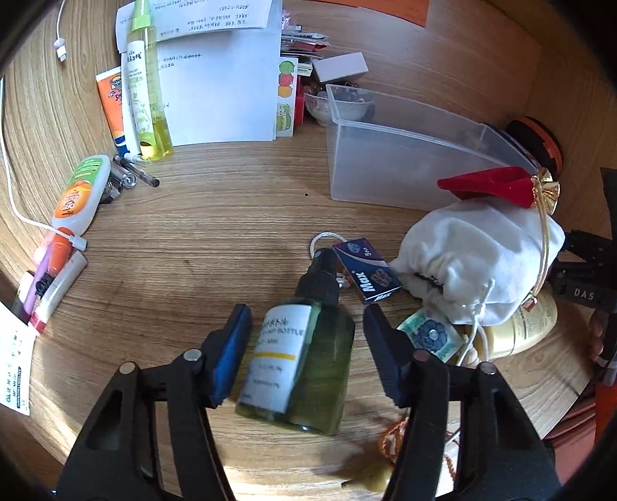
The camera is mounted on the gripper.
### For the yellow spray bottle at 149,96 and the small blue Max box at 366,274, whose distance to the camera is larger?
The yellow spray bottle.

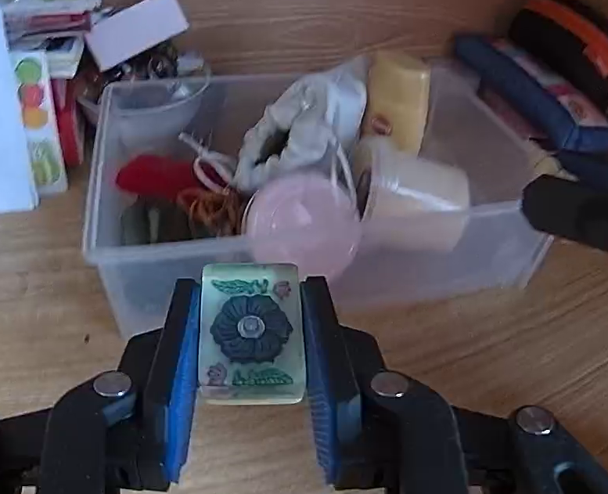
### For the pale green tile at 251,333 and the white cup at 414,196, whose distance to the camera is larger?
The white cup.

